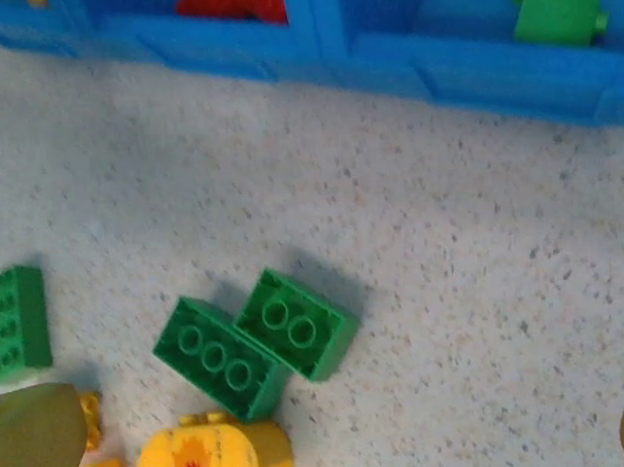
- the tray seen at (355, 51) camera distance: 22.0 cm
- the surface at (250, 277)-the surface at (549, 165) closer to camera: the surface at (549, 165)
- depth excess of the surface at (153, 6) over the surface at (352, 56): 9.3 cm
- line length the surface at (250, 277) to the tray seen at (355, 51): 12.7 cm
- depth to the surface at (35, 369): 32.0 cm
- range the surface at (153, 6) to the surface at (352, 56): 15.5 cm
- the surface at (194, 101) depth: 32.7 cm
